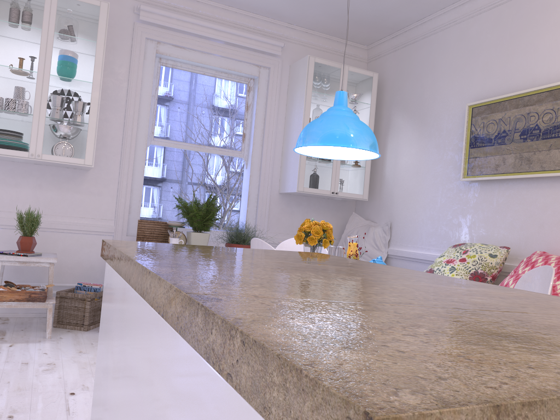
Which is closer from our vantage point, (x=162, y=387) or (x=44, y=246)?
(x=162, y=387)

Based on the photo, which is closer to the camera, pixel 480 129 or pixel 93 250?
pixel 480 129

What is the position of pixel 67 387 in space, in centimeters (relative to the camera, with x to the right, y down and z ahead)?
(-108, 90, 247)

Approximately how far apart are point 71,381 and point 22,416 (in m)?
0.47

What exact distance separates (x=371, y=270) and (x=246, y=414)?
0.72 metres

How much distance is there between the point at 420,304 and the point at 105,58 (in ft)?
13.9

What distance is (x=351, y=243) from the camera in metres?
2.98

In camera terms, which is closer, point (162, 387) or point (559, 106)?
point (162, 387)

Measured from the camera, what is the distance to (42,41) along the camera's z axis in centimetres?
362

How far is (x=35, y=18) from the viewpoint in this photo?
360 centimetres

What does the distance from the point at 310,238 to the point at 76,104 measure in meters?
2.18

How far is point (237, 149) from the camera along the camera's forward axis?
488 centimetres

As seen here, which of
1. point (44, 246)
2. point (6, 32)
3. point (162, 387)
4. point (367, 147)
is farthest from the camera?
point (44, 246)

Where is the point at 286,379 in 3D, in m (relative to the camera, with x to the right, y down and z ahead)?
(0.00, 0.10, 0.29)

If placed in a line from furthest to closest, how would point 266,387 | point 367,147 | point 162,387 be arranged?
point 367,147 > point 162,387 > point 266,387

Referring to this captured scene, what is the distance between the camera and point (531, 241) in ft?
11.0

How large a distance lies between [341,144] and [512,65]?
1.72 metres

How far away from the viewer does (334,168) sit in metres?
4.74

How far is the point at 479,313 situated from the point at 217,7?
457 cm

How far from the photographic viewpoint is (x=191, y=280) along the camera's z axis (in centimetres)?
61

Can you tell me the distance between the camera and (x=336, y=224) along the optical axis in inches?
206

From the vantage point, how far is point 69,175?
13.4 ft

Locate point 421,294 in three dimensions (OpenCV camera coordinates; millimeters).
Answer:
(197, 118, 675)
